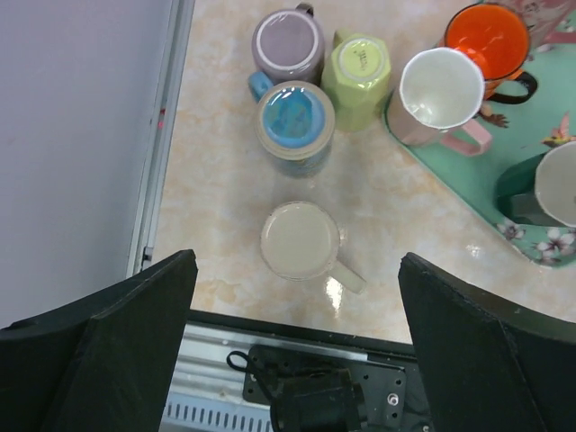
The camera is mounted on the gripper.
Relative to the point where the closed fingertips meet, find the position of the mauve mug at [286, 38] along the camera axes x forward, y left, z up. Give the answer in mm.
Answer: (243, 8, 219)
